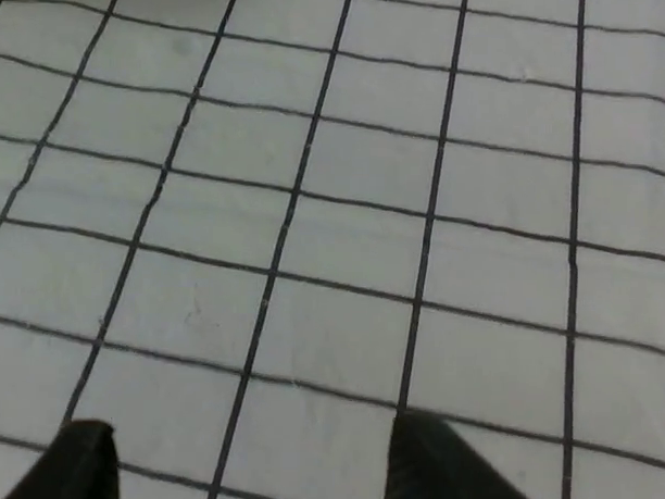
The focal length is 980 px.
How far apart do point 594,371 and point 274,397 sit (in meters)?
0.102

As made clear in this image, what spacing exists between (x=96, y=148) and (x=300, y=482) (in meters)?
0.151

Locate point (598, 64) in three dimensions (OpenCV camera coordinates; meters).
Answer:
(0.107, -0.075, 0.417)

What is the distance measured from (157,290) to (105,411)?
0.047 m

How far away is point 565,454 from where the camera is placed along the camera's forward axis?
0.997 ft

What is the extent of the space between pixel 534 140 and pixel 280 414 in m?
0.155

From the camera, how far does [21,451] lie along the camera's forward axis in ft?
0.932

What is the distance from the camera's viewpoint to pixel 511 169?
1.235ft

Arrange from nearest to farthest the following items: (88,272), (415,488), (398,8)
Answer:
(415,488) < (88,272) < (398,8)

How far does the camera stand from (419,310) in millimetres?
331

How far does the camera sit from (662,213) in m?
0.369

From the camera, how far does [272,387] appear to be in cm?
30.7

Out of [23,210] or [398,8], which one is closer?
[23,210]

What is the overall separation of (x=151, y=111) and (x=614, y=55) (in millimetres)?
192

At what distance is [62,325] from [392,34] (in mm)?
193

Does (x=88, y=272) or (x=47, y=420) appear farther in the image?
(x=88, y=272)

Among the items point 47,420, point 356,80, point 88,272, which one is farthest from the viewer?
point 356,80

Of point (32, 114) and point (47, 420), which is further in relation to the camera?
point (32, 114)

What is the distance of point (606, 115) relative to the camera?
0.398 m

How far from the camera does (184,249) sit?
33.7 cm

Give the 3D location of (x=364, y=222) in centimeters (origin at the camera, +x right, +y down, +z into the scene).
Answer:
(1.1, -1.0, 35.3)

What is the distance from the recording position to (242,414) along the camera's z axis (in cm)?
30.0

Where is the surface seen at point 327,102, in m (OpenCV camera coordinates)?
(-0.002, -0.058, 0.390)
